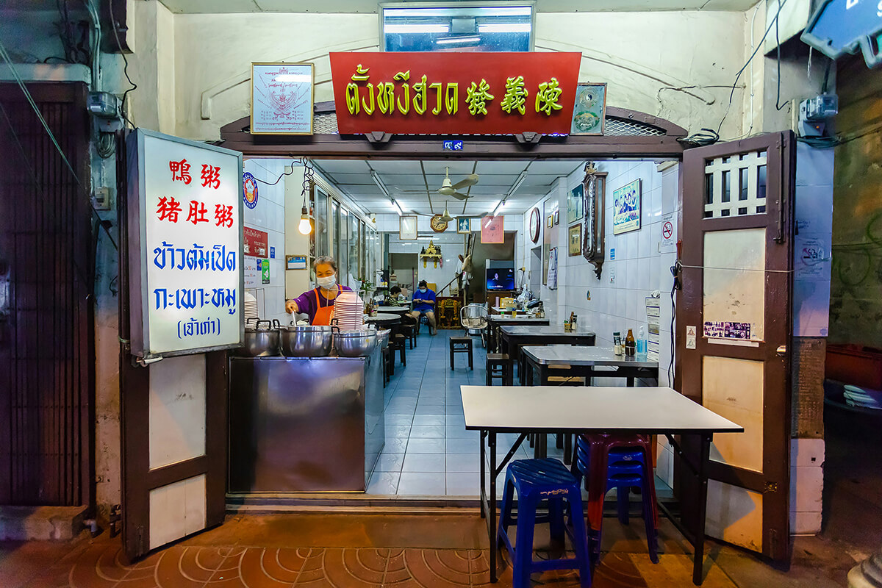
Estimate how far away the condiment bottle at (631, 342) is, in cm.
370.6
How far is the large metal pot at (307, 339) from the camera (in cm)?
307.4
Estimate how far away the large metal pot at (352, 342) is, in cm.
309.2
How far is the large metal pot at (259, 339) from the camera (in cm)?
307.4
